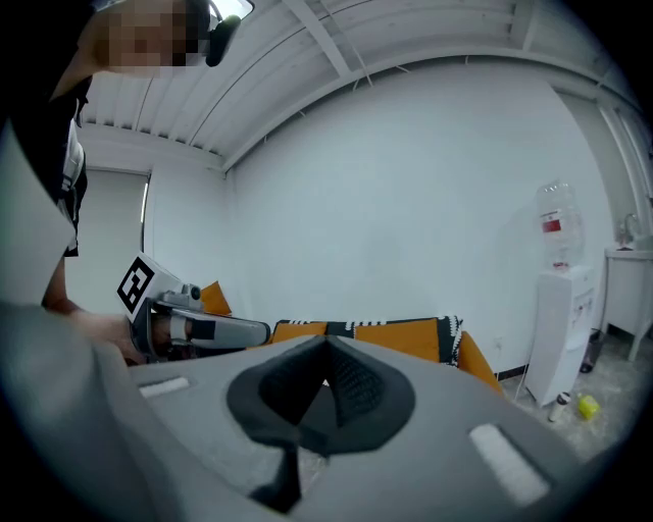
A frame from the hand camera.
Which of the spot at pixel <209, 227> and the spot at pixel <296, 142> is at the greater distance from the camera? The spot at pixel <209, 227>.
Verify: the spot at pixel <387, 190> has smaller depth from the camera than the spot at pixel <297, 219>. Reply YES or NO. YES.
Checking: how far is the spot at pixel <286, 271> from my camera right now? 1.41 meters.
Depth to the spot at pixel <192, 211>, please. 1.37 meters.
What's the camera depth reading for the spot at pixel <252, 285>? 1.67 meters.
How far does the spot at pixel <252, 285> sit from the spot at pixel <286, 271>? 0.58 meters.
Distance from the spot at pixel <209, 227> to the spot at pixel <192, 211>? 0.28 meters.
